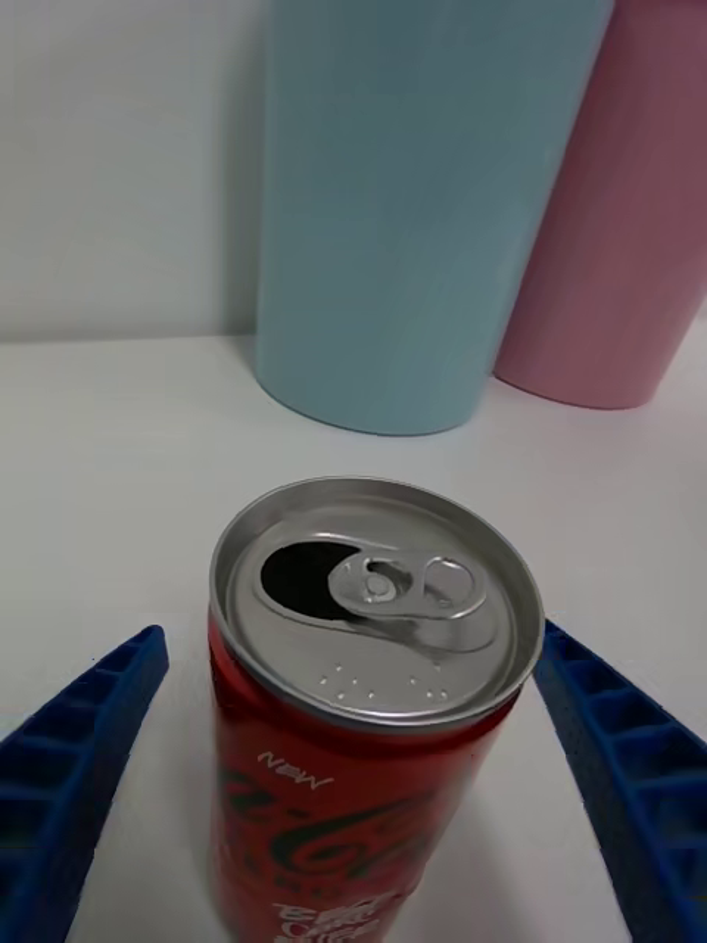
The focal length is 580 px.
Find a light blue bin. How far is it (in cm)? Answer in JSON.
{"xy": [405, 187], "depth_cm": 25.0}
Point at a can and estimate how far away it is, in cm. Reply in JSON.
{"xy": [357, 669], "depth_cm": 8.0}
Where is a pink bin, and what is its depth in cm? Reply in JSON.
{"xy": [619, 260], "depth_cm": 33.5}
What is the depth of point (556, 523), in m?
0.28
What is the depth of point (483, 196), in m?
0.26
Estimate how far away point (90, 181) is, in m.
0.33
